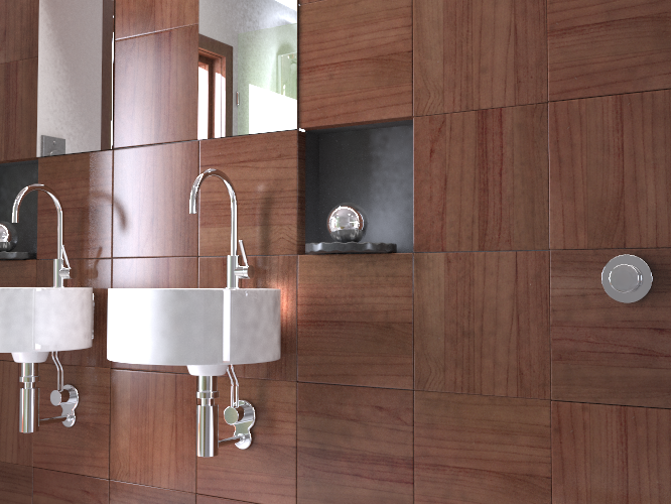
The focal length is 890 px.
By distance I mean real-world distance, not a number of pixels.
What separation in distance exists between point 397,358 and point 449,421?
0.61 ft

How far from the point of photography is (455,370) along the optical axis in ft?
6.67

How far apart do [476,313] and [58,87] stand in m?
1.48

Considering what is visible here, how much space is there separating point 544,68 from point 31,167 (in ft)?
5.70

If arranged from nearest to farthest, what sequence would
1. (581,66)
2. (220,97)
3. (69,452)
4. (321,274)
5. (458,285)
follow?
(581,66), (458,285), (321,274), (220,97), (69,452)

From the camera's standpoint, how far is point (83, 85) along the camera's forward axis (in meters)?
2.63

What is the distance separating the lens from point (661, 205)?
1830mm

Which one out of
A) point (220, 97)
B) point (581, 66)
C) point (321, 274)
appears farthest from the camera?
point (220, 97)

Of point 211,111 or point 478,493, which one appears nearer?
point 478,493

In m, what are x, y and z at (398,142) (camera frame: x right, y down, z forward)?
(0.16, -0.27, 2.25)

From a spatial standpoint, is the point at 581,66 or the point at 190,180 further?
the point at 190,180

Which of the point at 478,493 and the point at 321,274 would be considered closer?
the point at 478,493

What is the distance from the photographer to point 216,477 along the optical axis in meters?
2.35

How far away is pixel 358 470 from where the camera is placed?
2.14 metres

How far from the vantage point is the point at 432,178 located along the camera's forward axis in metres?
2.08

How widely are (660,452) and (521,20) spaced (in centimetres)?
95

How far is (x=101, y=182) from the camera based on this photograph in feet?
8.49

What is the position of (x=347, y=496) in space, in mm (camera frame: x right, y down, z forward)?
(27, 586, 2155)

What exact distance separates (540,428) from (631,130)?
649 mm

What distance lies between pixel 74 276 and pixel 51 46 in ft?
2.38

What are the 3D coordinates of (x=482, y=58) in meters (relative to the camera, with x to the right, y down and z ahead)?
(0.33, -0.43, 2.03)

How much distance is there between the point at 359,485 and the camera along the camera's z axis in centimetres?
214

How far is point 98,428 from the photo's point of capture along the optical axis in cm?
256
